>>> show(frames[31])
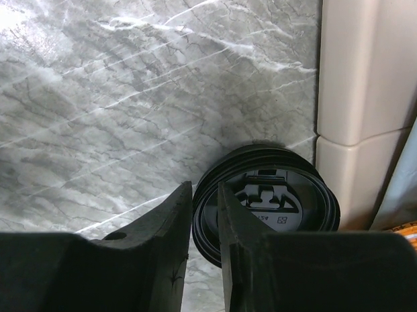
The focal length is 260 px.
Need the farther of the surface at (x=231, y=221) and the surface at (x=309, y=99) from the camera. Between the surface at (x=231, y=221) and the surface at (x=309, y=99), the object deeper in the scene is the surface at (x=309, y=99).
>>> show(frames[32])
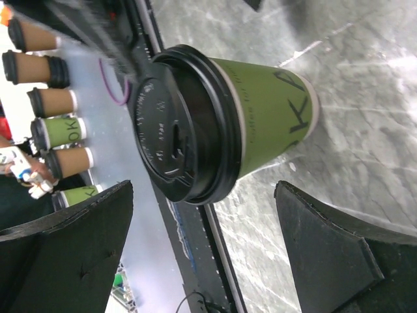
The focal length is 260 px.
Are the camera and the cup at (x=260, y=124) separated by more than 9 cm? yes
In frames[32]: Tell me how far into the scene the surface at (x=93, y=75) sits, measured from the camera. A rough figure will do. From where the picture was taken, the surface at (x=93, y=75) is about 56 cm away.
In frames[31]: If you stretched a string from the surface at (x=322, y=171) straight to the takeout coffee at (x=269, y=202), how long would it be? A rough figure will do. The straight-line distance between the surface at (x=322, y=171) and the takeout coffee at (x=269, y=202) is 5 cm.
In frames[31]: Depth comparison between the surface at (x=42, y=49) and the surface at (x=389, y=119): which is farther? For the surface at (x=42, y=49) versus the surface at (x=389, y=119), the deeper object is the surface at (x=389, y=119).
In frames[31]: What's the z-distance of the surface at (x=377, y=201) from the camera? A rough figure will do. The estimated depth of the surface at (x=377, y=201) from the camera is 19 cm.
